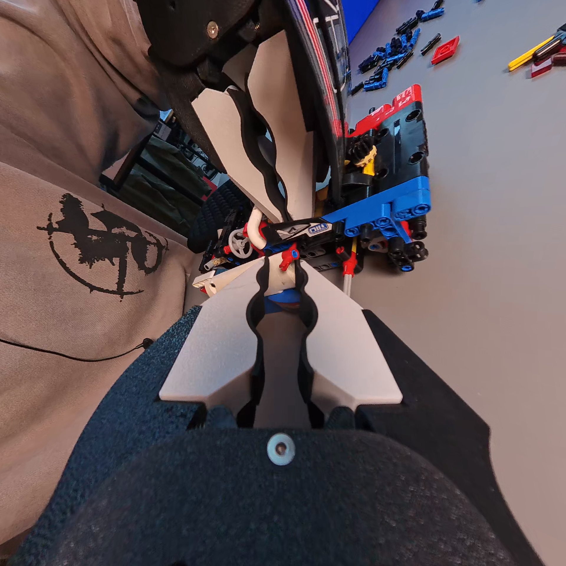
**Tell me the distance from the viewpoint to the spot at pixel column 27, row 558.
[A] 28 mm
[B] 40 mm**
B

**Tell me the distance from the viewpoint to the spot at pixel column 329, row 367.
[A] 563 mm
[B] 142 mm
[C] 71 mm
[D] 283 mm**
C

**Tell me the distance from the viewpoint to the spot at pixel column 536, row 519.
[A] 50 mm
[B] 74 mm**
B

**Tell me the distance from the viewpoint to the spot at pixel column 106, row 325.
[A] 133 mm
[B] 1032 mm
[C] 263 mm
[D] 521 mm**
C

